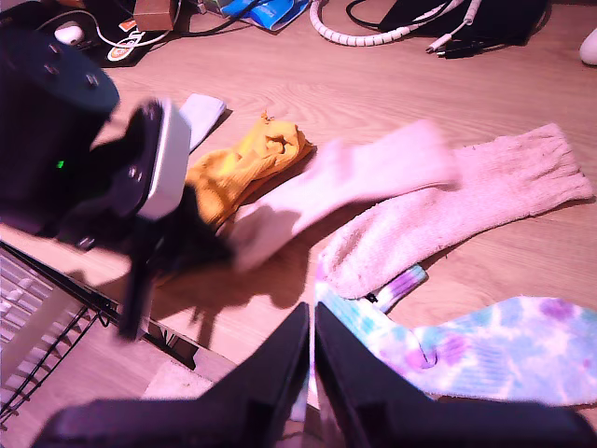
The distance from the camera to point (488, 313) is 294 millimeters.
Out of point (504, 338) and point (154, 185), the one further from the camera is point (504, 338).
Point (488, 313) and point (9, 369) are 1470 millimeters apart.
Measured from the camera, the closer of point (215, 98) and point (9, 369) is point (215, 98).
